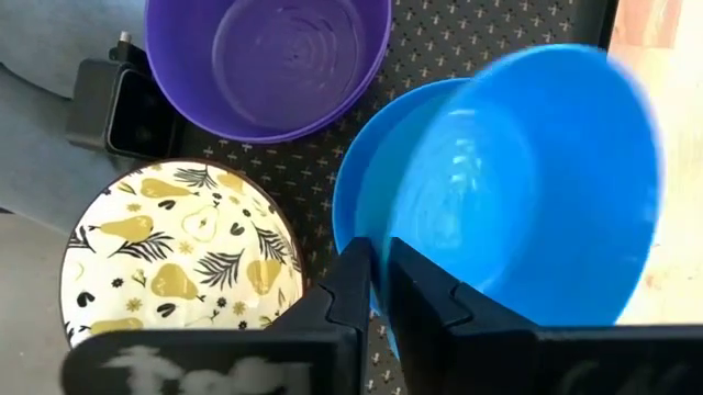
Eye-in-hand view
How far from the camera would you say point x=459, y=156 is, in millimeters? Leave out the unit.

138

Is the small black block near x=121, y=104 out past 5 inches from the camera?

Yes.

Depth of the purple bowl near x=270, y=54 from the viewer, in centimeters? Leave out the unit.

21.0

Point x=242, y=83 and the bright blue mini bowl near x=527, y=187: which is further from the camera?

point x=242, y=83

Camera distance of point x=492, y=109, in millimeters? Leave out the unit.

137

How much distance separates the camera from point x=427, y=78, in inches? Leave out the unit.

8.2

